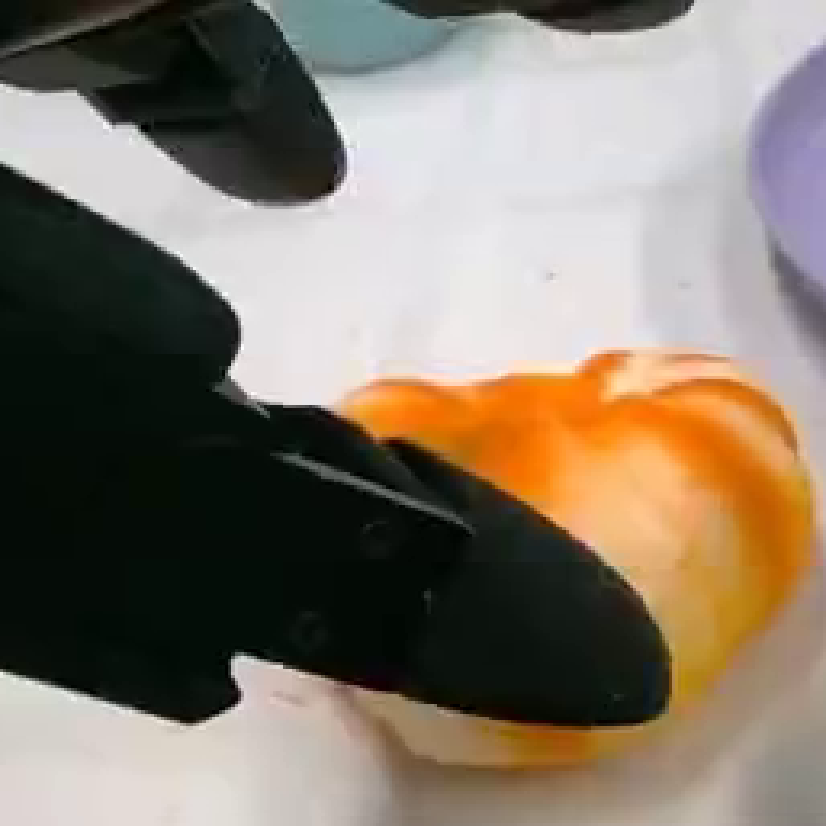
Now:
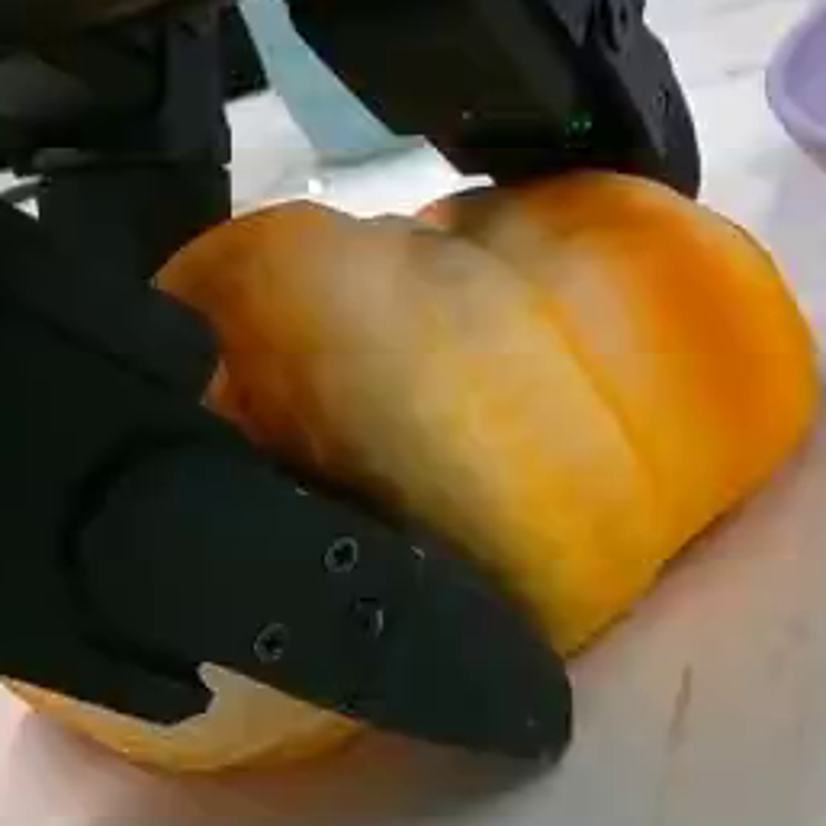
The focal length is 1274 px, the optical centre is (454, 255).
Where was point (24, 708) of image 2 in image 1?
hidden
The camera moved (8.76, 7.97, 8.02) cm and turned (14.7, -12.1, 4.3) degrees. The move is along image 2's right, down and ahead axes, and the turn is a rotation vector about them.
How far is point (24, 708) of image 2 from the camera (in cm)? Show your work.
Same point in image 1: hidden, so can't triangulate
Estimated depth ≈ 16.3 cm
